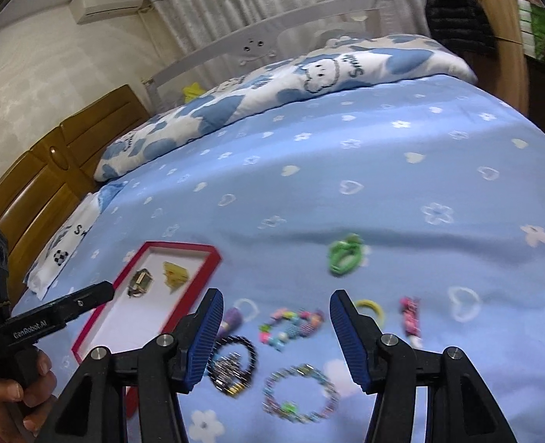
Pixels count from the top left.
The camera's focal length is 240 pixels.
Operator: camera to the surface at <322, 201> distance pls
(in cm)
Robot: ~36.9 centimeters
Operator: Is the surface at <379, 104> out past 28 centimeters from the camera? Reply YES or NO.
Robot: YES
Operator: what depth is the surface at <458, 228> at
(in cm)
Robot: ~22.7 centimeters
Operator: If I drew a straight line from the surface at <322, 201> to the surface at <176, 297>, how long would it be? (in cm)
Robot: ~27.2 centimeters
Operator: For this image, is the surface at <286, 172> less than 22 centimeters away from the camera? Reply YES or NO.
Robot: NO
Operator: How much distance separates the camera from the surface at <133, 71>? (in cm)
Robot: ~154.1 centimeters
